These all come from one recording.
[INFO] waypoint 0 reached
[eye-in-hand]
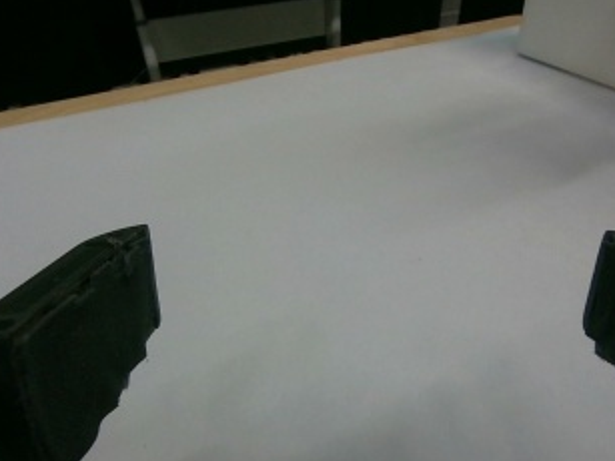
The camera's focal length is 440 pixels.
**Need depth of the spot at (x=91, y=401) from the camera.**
~7.0 centimetres

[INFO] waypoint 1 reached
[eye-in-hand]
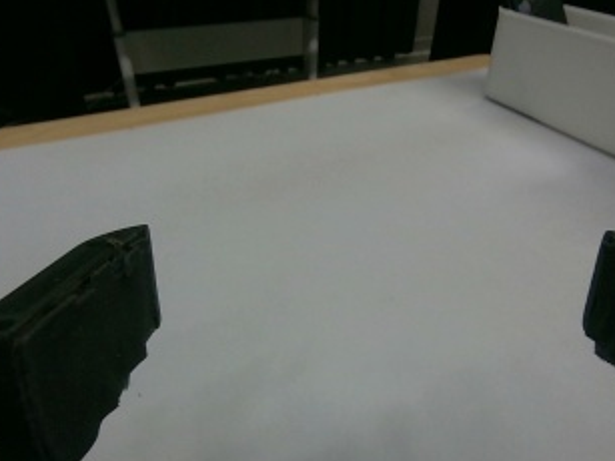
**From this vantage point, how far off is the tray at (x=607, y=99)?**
~37.0 centimetres

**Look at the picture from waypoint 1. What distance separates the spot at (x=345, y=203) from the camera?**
~31.7 centimetres

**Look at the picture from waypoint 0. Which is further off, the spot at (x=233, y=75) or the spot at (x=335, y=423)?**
The spot at (x=233, y=75)

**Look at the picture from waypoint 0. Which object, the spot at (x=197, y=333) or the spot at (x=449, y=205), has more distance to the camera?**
The spot at (x=449, y=205)

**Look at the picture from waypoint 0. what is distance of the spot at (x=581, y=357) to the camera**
~17.2 centimetres

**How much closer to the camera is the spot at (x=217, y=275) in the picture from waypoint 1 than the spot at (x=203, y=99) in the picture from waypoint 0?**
13.7 centimetres

